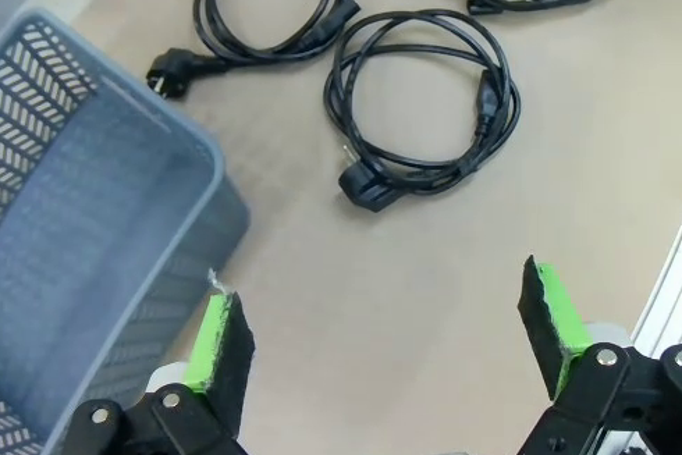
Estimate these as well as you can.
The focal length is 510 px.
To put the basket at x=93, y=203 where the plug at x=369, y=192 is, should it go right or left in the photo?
right
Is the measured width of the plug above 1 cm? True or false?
true
